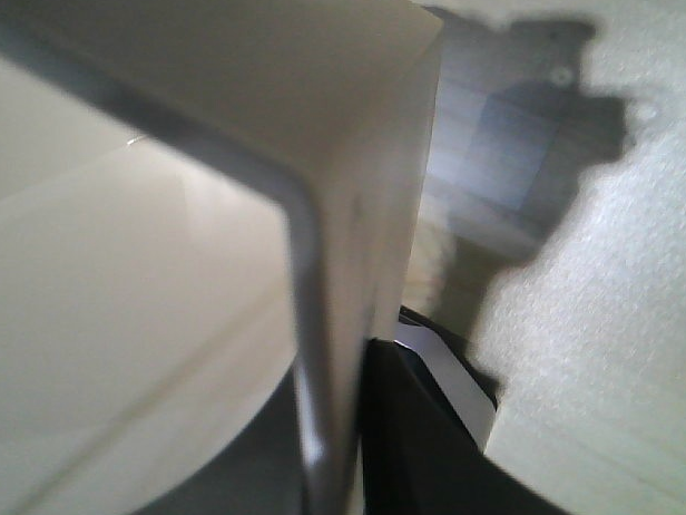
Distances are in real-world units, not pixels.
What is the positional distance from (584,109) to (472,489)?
700 millimetres

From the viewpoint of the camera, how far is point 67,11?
0.083 m

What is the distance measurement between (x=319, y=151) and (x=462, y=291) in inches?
30.22

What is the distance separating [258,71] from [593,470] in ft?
2.888

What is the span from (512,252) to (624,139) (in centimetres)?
19.5

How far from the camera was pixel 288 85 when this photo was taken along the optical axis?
3.59 inches

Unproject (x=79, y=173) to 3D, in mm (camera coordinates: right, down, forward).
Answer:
(-191, -61, 404)

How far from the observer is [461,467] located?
0.072 m

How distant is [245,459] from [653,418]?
0.805m

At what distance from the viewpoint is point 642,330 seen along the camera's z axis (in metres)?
0.702

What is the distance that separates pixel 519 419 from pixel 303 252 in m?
0.855

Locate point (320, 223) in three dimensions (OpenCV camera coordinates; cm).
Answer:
(-0.3, -0.5, 7.4)

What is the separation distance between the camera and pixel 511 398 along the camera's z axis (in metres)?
0.843

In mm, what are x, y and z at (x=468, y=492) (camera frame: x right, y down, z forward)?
(15, 28, 66)

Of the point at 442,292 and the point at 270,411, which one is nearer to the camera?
the point at 270,411

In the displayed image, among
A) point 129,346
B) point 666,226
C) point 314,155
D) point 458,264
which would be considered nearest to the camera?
point 314,155

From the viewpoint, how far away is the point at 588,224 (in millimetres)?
697

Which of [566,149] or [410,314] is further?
[410,314]

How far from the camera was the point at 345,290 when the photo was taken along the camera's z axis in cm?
9.4

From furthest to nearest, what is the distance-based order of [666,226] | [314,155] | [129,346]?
[666,226], [129,346], [314,155]

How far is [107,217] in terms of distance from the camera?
0.379 meters

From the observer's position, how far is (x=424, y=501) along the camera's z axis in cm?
6.4

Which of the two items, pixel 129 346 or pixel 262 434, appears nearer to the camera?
pixel 262 434
